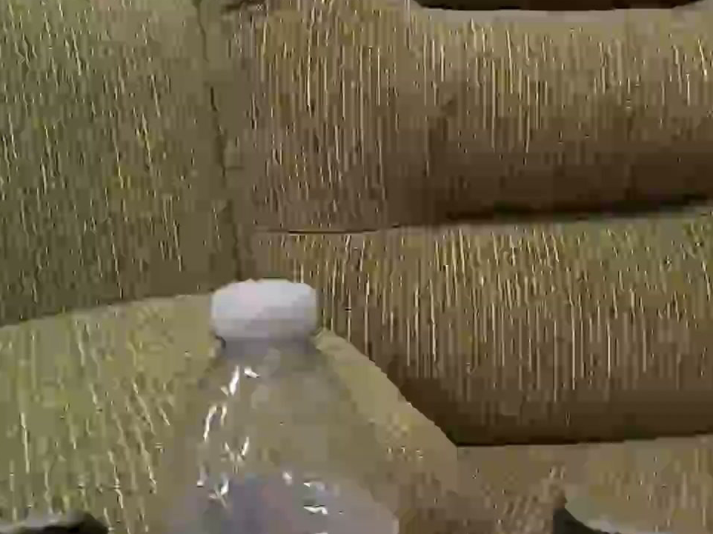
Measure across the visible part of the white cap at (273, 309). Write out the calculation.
Real span ≈ 2.7 cm
Endpoints: (210, 311), (317, 309)
Apparent span = sqrt((317 - 210)^2 + (311 - 309)^2) = 107 px
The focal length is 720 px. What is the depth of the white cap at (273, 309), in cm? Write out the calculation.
Distance = focal length * real span / apparent span = 720 * 2.7 / 107 = 18.2 cm
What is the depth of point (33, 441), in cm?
35.4
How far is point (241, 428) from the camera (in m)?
0.18
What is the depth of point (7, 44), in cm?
64.9
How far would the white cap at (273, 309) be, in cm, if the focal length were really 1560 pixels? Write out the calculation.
Distance = focal length * real span / apparent span = 1560 * 2.7 / 107 = 39.4 cm
